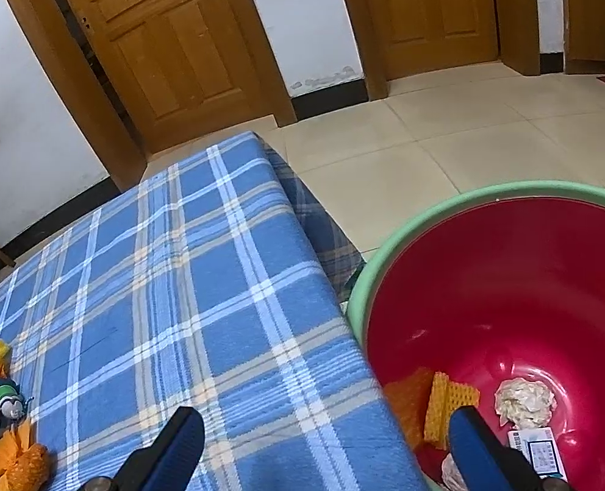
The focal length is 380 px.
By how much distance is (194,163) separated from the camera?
14.93 inches

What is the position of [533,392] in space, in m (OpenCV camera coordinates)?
(0.236, 0.141, 0.306)

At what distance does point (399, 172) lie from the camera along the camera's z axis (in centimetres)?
120.3

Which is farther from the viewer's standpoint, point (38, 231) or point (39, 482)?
point (38, 231)

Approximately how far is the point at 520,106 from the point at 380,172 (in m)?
0.78

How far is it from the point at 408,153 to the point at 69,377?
1258mm

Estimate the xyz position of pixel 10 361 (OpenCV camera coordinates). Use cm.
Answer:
(-27.5, 9.1, 25.8)

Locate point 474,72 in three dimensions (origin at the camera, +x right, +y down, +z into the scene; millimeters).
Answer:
(884, -966, 1706)

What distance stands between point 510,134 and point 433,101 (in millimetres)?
428

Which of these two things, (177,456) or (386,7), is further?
(386,7)

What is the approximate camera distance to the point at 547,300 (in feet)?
0.98

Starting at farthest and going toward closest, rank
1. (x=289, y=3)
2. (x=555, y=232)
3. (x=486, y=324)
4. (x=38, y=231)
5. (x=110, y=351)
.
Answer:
(x=38, y=231) > (x=289, y=3) > (x=486, y=324) > (x=555, y=232) > (x=110, y=351)

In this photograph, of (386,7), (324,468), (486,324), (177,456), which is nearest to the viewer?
(177,456)

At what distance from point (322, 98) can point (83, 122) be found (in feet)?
3.78

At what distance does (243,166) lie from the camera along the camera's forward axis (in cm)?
33.5

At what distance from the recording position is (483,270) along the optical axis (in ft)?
0.96

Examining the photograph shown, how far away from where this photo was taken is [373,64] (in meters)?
1.58

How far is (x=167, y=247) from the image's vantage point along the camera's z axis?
10.91 inches

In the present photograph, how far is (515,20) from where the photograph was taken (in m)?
1.46

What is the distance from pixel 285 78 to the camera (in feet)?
5.17

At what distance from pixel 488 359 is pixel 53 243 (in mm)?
534

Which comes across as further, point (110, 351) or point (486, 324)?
point (486, 324)

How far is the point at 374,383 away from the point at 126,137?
6.769 feet
